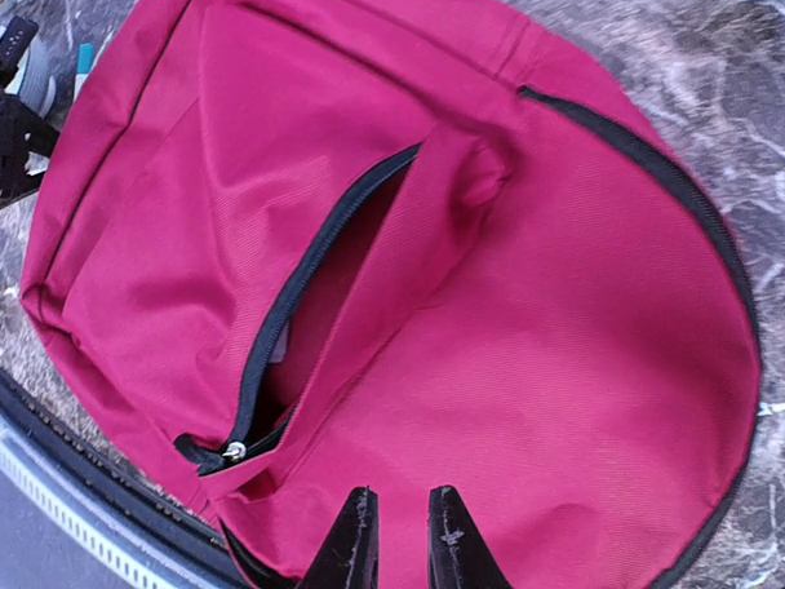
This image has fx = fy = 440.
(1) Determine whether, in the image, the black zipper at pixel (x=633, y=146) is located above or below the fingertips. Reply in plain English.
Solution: The black zipper at pixel (x=633, y=146) appears above the fingertips in the image.
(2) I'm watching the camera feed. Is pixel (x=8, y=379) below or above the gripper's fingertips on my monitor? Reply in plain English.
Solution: Pixel (x=8, y=379) appears above the gripper's fingertips in the photo.
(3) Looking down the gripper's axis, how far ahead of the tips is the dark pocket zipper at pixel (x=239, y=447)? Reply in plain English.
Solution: Ignoring sideways offset, the dark pocket zipper at pixel (x=239, y=447) is ahead of the fingertips along the tool axis by 0.075 meters.
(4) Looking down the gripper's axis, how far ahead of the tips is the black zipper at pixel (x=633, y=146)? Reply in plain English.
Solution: Ignoring sideways offset, the black zipper at pixel (x=633, y=146) is ahead of the fingertips along the tool axis by 0.110 meters.
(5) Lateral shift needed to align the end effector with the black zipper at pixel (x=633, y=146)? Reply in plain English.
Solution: The lateral move that lines the hand up with the black zipper at pixel (x=633, y=146) is 0.097 meters right.
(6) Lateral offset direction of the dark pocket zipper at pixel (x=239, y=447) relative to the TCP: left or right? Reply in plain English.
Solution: Relative to the gripper, the dark pocket zipper at pixel (x=239, y=447) is on the left.
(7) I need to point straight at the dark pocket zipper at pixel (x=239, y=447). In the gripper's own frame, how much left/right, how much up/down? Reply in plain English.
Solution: To center the dark pocket zipper at pixel (x=239, y=447) on the tool axis, the gripper moves 0.077 meters left and 0.066 meters down.
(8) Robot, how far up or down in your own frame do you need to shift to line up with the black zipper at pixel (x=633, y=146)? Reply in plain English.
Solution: In the tool frame, the up-or-down offset from the tool line to the black zipper at pixel (x=633, y=146) is 0.068 meters up.
